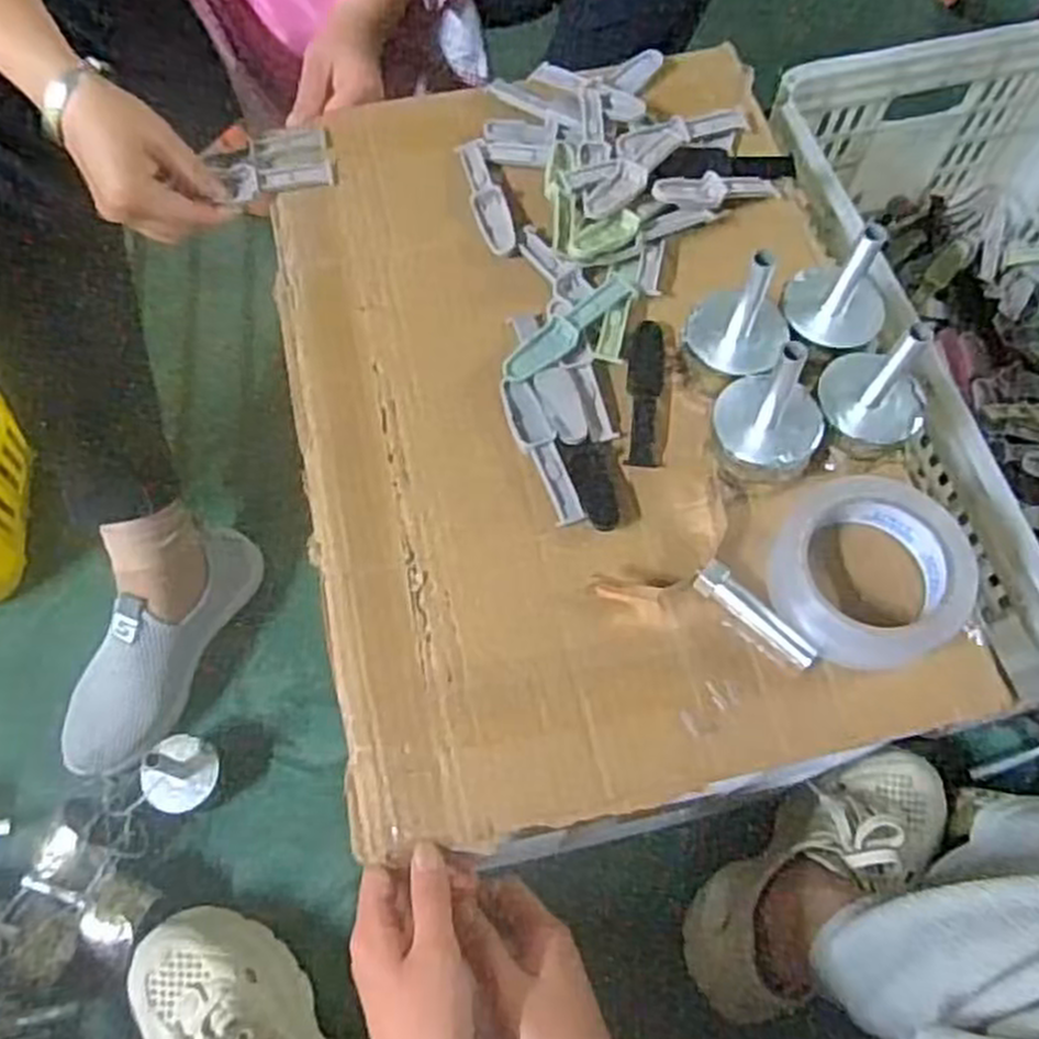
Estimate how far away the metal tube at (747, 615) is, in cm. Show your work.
Edges: (701, 569), (808, 668)
Actual span ~ 8.2 cm
Span in the image = sqrt((808 - 701)**2 + (668 - 569)**2) = 146 px
Focal length ~ 870 px
Depth = focal length * actual span / span in the image = 870 * 8.2 / 146 = 48.9 cm
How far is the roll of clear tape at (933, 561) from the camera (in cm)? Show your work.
Edges: (764, 572), (979, 572)
Actual span ~ 12.1 cm
Span in the image = 979 - 764 = 215 px
Depth = focal length * actual span / span in the image = 870 * 12.1 / 215 = 49.0 cm
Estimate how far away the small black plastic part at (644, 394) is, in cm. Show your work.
Edges: (646, 320), (646, 468)
Actual span ~ 9.4 cm
Span in the image = 468 - 320 = 148 px
Depth = focal length * actual span / span in the image = 870 * 9.4 / 148 = 55.3 cm
